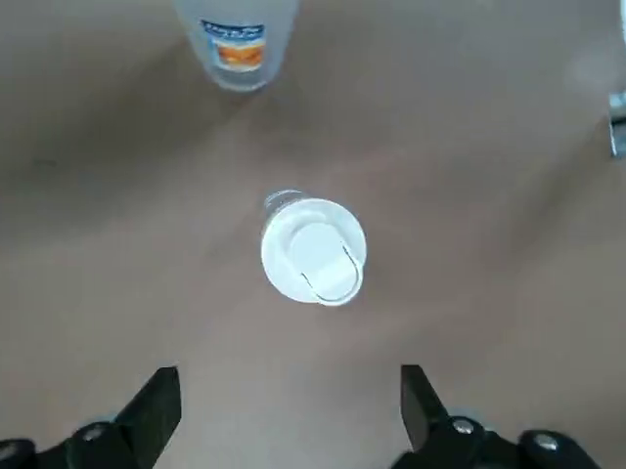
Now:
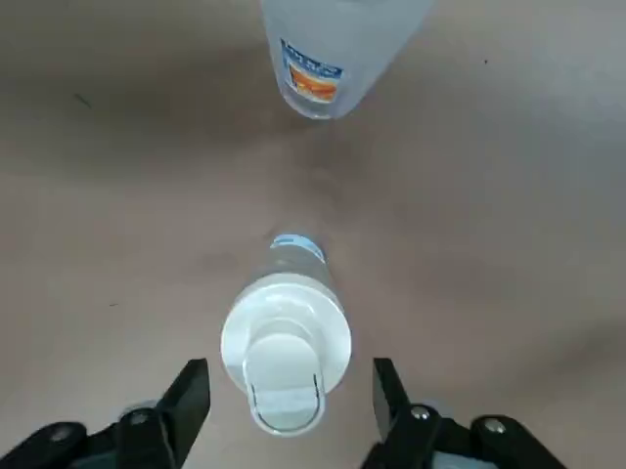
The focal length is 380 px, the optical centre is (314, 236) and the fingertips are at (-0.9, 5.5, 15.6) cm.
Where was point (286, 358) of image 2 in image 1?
[317, 242]
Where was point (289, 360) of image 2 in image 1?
[319, 242]
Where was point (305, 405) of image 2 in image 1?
[347, 273]
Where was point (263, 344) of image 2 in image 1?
[296, 238]
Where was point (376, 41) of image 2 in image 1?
out of view
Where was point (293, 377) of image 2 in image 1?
[329, 253]
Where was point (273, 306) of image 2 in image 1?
[289, 224]
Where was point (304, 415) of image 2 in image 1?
[349, 282]
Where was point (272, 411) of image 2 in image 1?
[325, 287]
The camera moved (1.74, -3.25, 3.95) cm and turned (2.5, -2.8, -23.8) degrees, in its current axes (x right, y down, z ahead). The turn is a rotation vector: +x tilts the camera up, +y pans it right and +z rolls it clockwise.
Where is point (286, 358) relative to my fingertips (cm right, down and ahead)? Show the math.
Same point in image 1: (317, 242)
Lens distortion: small
Corrected for the turn = (317, 242) rotated by (-2.5, 2.8, 23.8) degrees = (329, 263)
Disparity in y = 263 - 358 = -95 px
Pixels from centre = 263 - 236 = 27 px
Depth = (focal length × move down - pixels from centre × move ahead) / disparity = (380 × (-3.25) - 27 × 3.95) / (-95) = (-1235 - 106.65) / (-95) = -1341.65 / (-95) = 14.1 cm
Right of the camera = (x - centre x) × depth / focal length = (286 - 314) × 14.1 / 380 = -1.0 cm
Down from the camera = (y - centre y) × depth / focal length = (358 - 236) × 14.1 / 380 = 4.5 cm
From the fingertips = (right, down, depth) - fingertips = (-1.0, 4.5, 14.1) - (-0.9, 5.5, 15.6) = (-0.1, -1.0, -1.5) cm
Between the fingers? maybe
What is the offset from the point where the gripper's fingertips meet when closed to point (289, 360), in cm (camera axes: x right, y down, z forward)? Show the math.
Same point in image 1: (319, 242)
Lens distortion: small
Corrected for the turn = (319, 242) rotated by (-2.5, 2.8, 23.8) degrees = (331, 263)
Disparity in y = 263 - 360 = -97 px
Pixels from centre = 263 - 236 = 27 px
Depth = (focal length × move down - pixels from centre × move ahead) / disparity = (380 × (-3.25) - 27 × 3.95) / (-97) = (-1235 - 106.65) / (-97) = -1341.65 / (-97) = 13.8 cm
Right of the camera = (x - centre x) × depth / focal length = (289 - 314) × 13.8 / 380 = -0.9 cm
Down from the camera = (y - centre y) × depth / focal length = (360 - 236) × 13.8 / 380 = 4.5 cm
From the fingertips = (right, down, depth) - fingertips = (-0.9, 4.5, 13.8) - (-0.9, 5.5, 15.6) = (0.0, -1.0, -1.8) cm
Between the fingers? maybe
